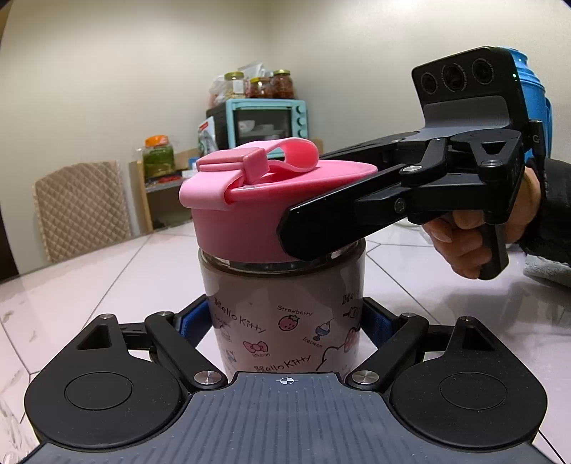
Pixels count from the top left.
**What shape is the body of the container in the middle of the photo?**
It is a rounded cylinder.

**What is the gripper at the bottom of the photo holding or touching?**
A bottle with a pink lid

**Which one is more in the foreground, the teal toaster oven at (268, 121) or the wide pink cap at (257, 211)?**
the wide pink cap

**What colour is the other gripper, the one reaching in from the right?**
Black

